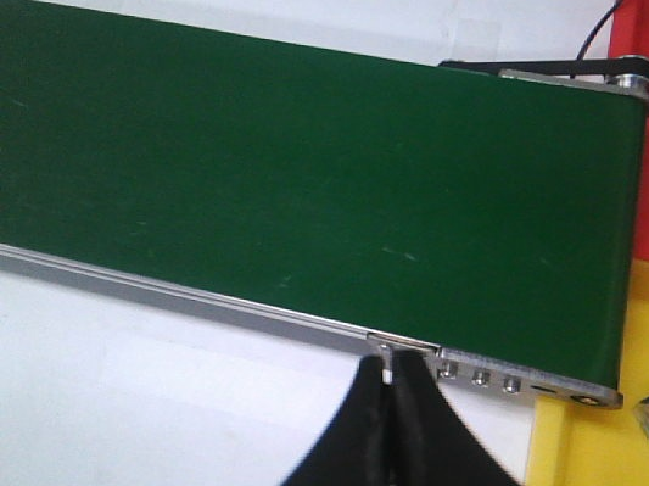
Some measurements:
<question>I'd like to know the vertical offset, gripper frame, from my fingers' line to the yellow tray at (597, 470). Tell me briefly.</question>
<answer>About 5.8in down.</answer>
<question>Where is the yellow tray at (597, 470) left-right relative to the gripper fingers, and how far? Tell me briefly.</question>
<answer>Should be 4.1in right.</answer>
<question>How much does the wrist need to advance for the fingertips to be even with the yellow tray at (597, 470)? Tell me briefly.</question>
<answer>5.9in from the fingertips.</answer>
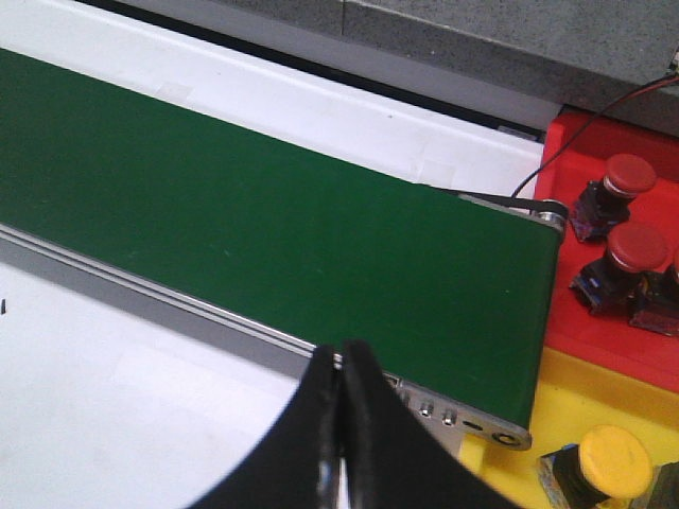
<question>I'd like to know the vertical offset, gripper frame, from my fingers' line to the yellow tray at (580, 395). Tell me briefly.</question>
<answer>About 6.4in down.</answer>
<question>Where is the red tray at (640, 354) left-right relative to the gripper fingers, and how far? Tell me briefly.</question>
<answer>Should be 8.8in right.</answer>
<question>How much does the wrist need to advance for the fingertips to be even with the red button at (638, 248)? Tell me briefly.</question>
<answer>9.3in from the fingertips.</answer>
